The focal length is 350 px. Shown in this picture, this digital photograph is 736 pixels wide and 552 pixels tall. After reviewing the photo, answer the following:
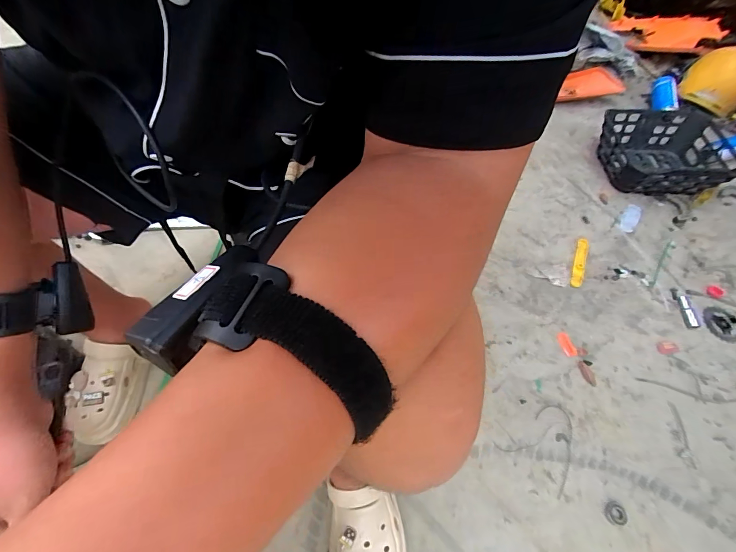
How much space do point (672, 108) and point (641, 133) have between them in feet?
0.546

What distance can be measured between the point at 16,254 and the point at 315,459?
335 millimetres

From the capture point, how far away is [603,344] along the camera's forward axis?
769 mm

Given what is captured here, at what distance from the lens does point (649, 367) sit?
77.3 cm

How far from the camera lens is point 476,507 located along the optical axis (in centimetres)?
62.5

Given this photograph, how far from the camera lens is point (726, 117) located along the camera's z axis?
1.111 meters

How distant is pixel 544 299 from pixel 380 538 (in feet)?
1.984

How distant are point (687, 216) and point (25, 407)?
1.262 metres

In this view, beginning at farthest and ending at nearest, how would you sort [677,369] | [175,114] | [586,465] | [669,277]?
[669,277] > [677,369] > [586,465] > [175,114]

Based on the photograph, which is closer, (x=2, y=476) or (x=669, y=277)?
(x=2, y=476)

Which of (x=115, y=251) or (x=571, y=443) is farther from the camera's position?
(x=115, y=251)

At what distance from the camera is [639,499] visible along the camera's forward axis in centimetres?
63.5

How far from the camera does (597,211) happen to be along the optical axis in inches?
37.19

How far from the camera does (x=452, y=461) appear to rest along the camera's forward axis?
20.9cm

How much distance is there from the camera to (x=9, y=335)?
29.3 cm

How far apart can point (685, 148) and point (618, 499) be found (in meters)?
0.928

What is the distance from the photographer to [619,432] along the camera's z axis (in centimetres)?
69.5

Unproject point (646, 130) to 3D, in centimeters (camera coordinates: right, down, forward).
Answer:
(79.2, -41.3, 100.7)

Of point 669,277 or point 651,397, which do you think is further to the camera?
point 669,277

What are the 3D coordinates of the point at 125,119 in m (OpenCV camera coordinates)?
(-0.210, -0.135, 0.306)

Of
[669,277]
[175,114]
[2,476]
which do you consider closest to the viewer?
[175,114]

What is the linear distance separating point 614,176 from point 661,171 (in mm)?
149

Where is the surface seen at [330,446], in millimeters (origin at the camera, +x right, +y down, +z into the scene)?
(-13, 60, 124)
